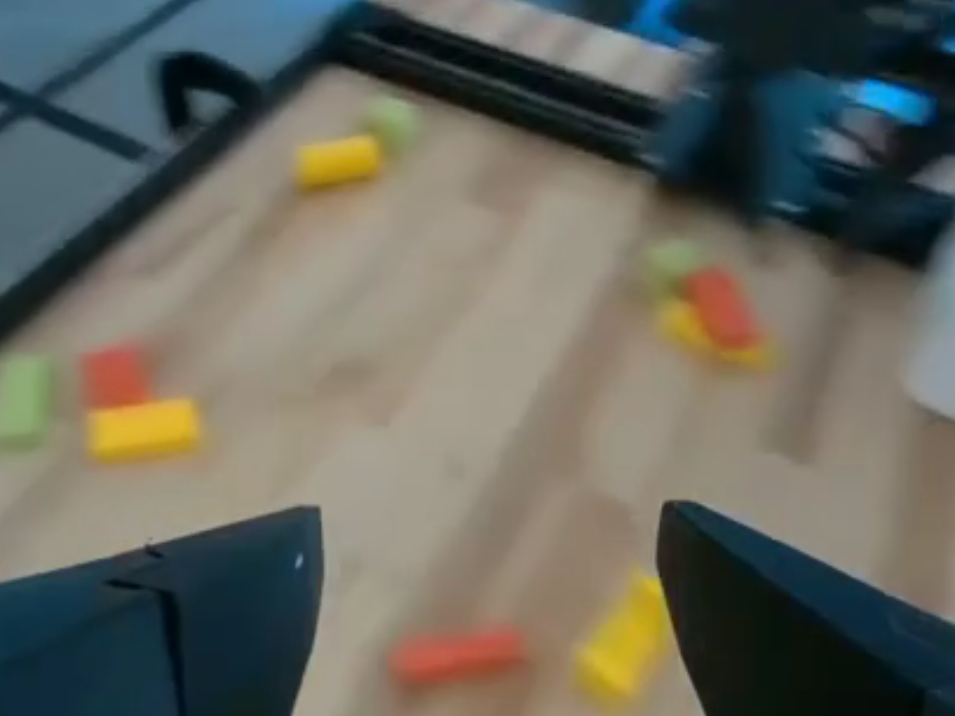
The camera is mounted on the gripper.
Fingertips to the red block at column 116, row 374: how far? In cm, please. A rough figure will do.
41
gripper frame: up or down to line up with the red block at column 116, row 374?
down
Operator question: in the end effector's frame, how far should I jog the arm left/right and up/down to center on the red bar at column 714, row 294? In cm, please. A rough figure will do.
right: 18, down: 5
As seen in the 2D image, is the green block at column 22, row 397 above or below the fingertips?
above
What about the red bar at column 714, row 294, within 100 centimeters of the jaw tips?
yes
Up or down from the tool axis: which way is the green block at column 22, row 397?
down
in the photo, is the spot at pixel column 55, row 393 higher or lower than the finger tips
higher
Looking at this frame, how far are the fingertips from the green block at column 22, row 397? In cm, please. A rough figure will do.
43
